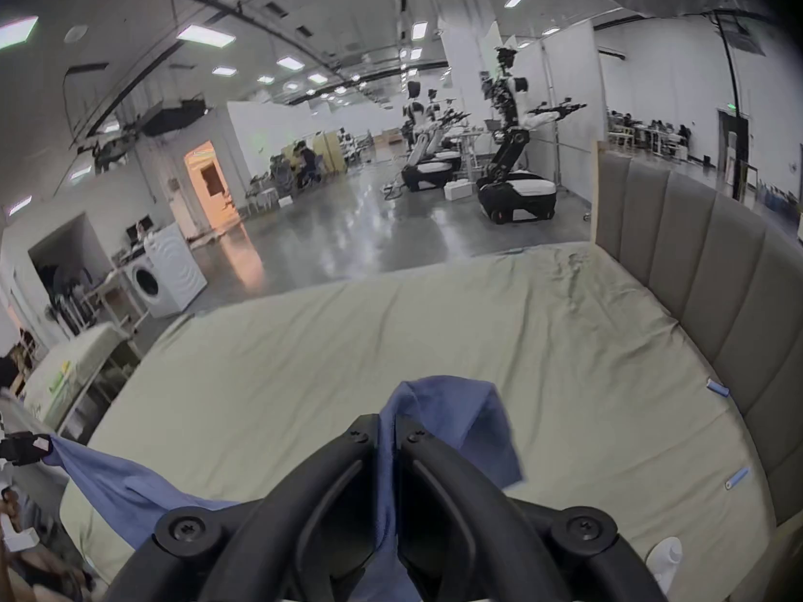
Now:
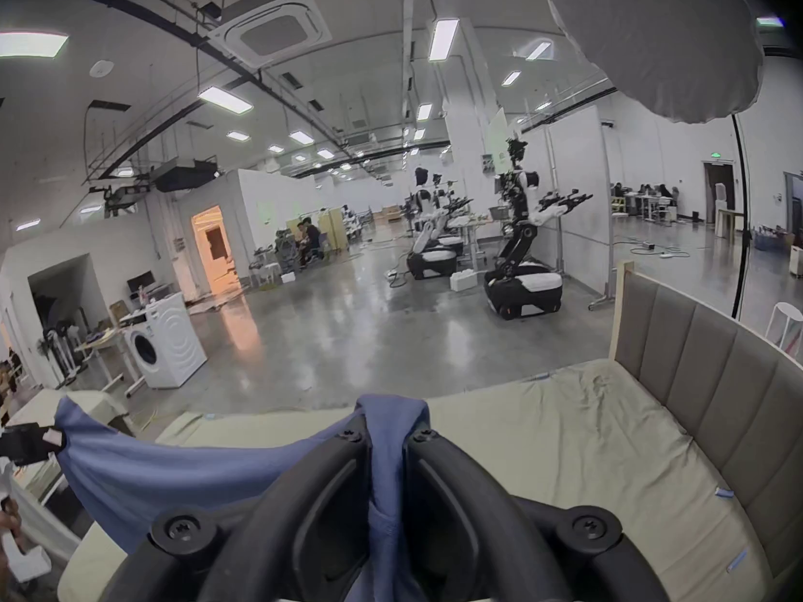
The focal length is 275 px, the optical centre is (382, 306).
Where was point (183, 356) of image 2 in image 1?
[184, 282]
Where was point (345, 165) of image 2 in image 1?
[340, 89]
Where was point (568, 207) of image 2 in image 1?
[560, 114]
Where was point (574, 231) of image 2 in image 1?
[570, 144]
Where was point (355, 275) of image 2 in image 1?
[354, 195]
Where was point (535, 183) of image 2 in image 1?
[524, 88]
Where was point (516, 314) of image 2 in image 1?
[508, 218]
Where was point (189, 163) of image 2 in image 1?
[176, 103]
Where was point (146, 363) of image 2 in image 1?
[149, 295]
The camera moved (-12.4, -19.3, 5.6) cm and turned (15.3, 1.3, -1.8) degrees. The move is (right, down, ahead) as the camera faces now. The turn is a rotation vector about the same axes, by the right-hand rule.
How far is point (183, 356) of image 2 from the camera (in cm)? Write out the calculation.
In image 1: (184, 282)
Lens distortion: too large to triangulate
Depth by eye ≈ 236.6 cm
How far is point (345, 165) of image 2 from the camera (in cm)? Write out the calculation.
In image 1: (340, 89)
Lens distortion: too large to triangulate
Depth by eye ≈ 698.1 cm
